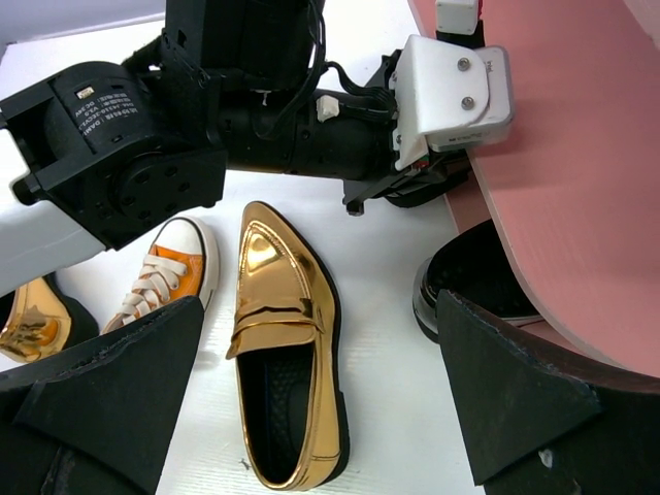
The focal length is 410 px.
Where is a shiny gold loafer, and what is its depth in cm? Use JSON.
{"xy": [285, 339], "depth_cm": 34.9}
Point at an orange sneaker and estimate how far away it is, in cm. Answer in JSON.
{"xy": [182, 262], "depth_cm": 44.6}
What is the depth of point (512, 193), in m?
0.238
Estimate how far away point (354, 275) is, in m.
0.443
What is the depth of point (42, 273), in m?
0.202
